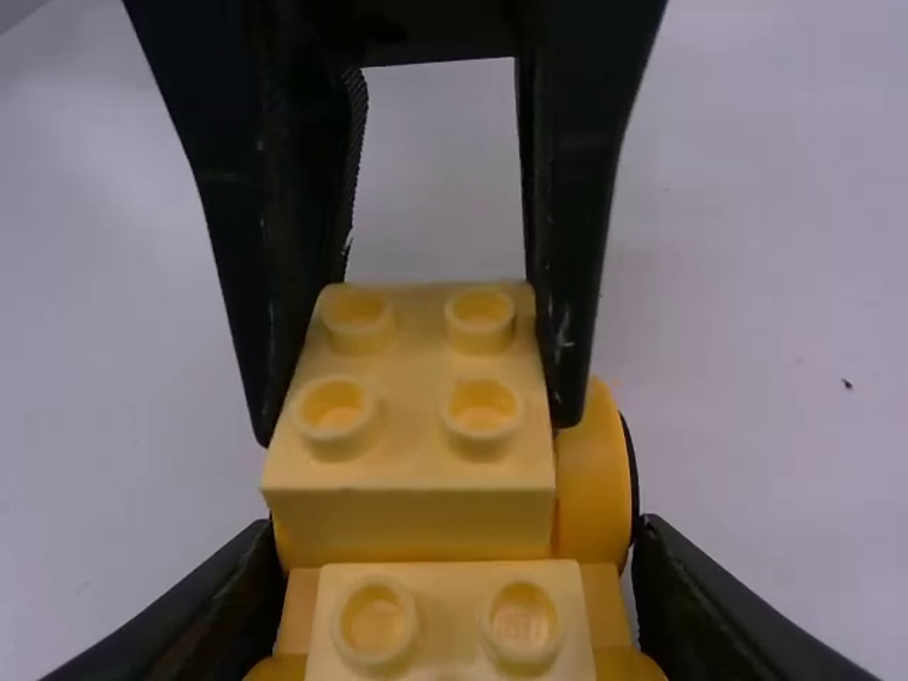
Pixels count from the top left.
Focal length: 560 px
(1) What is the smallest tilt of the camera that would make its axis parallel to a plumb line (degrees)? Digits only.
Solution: 41
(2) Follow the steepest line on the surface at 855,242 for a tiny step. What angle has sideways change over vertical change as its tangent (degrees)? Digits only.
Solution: 90
